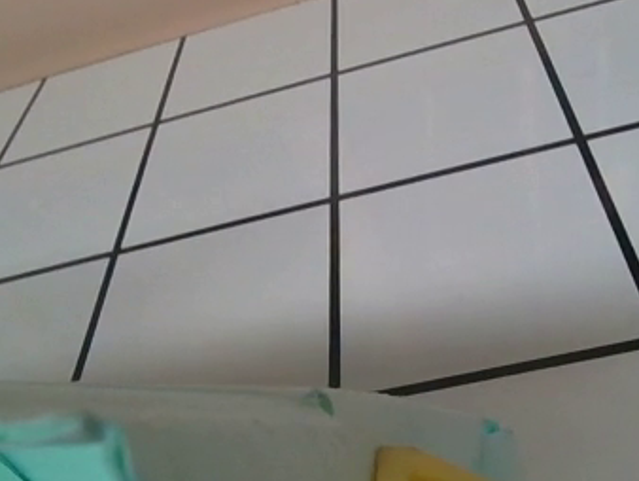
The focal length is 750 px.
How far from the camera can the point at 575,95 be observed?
304 millimetres

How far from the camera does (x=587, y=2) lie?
13.93 inches

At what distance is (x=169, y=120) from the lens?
1.316 ft

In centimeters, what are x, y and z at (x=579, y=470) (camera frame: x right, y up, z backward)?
(6.7, -6.0, -19.1)

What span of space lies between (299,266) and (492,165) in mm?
85

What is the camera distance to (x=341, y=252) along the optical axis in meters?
0.28

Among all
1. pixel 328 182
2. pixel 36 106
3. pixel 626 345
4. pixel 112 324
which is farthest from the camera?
pixel 36 106

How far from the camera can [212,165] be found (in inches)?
13.96

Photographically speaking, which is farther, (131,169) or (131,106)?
(131,106)

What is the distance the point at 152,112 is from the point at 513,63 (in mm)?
196

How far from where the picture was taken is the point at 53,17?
507 millimetres

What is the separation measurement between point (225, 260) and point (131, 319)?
0.04 meters

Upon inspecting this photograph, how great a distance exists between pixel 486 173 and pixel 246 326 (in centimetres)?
10.9

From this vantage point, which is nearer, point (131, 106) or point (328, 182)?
point (328, 182)

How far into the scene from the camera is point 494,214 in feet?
0.89

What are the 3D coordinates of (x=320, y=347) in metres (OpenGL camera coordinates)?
(0.000, -0.036, -0.251)

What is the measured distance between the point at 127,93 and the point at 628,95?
0.28m

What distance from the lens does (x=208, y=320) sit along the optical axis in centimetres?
27.8

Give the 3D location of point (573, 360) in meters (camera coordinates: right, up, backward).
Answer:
(0.074, -0.035, -0.216)

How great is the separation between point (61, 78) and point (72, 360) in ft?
0.85

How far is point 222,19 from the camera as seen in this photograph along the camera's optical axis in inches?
18.68

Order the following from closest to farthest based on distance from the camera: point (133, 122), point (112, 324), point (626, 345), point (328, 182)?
point (626, 345)
point (112, 324)
point (328, 182)
point (133, 122)

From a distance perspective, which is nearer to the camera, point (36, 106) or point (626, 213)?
point (626, 213)
